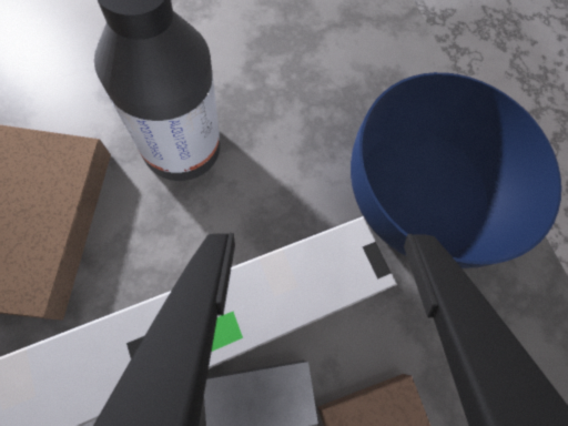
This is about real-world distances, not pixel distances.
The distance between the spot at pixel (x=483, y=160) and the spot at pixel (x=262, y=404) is 9.6 in.
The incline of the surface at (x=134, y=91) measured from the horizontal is 58°.
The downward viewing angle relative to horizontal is 70°.
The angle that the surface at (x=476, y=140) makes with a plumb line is 27°.
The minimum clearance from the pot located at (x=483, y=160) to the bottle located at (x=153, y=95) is 3.7 in.
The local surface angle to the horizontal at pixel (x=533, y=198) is 82°.
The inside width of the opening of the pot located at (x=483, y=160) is 5.2 in.
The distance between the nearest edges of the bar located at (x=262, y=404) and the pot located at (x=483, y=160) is 3.6 in.
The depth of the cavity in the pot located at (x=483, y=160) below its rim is 2.1 in.
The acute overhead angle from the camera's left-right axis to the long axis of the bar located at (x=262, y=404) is 9°.
